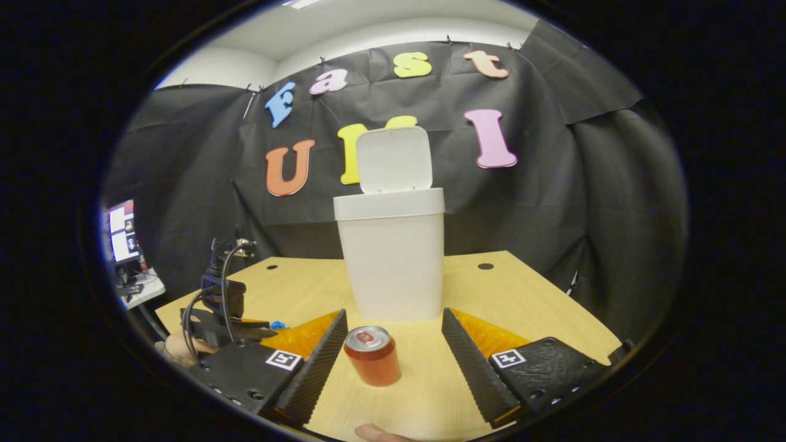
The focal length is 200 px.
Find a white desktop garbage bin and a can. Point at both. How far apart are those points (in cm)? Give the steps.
White desktop garbage bin: at (391, 218), depth ≈ 32.5 cm
Can: at (369, 342), depth ≈ 18.2 cm
Gap across the image ≈ 16.3 cm
Depth gap = 32.5 - 18.2 = 14.3 cm
Total distance = √(gap across the image² + depth gap²) = √(16.3² + 14.3²) = 21.7 cm
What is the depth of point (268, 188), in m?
0.845
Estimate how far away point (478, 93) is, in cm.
60.4
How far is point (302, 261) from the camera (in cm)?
83.3
